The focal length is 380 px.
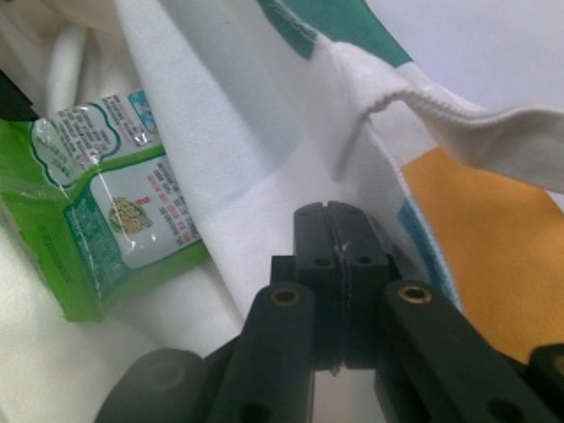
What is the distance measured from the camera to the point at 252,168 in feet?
0.461

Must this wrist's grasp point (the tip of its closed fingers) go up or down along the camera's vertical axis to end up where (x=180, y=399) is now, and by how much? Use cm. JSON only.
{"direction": "down", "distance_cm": 1.8}

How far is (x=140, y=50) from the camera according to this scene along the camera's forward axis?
144mm

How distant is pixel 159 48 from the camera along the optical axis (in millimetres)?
143

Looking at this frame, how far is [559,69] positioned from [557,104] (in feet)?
0.100

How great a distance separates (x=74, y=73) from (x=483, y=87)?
0.246m

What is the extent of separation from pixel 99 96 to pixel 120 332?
135mm

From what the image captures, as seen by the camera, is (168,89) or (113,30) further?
(113,30)

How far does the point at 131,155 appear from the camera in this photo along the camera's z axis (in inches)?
6.99

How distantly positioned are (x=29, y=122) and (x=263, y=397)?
0.626 feet

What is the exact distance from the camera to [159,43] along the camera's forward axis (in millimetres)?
144

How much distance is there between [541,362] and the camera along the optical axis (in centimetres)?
5.5

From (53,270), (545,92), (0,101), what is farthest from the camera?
(545,92)

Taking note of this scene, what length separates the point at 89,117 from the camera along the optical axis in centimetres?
18.5

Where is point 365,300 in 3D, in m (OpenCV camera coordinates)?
(0.017, 0.018, 0.077)

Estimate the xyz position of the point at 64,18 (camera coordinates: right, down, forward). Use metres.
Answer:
(-0.133, -0.118, 0.236)

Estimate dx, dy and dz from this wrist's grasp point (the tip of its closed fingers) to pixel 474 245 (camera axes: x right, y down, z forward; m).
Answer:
(0.067, 0.008, 0.042)

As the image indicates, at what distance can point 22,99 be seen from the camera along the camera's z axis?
203 mm

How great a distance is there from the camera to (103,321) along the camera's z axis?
157mm

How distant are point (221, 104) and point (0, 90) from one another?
0.442 ft

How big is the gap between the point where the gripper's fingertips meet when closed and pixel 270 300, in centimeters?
4.6

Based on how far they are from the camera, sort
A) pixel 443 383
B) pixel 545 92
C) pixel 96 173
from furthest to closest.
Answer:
pixel 545 92 → pixel 96 173 → pixel 443 383

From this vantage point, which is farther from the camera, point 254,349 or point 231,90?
point 231,90

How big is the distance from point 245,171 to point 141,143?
70mm

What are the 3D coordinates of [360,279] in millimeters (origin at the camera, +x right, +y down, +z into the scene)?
(16, 14, 77)

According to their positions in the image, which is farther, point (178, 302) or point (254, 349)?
point (178, 302)

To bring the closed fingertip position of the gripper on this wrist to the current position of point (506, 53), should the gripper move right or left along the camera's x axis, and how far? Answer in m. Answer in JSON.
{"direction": "right", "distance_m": 0.137}
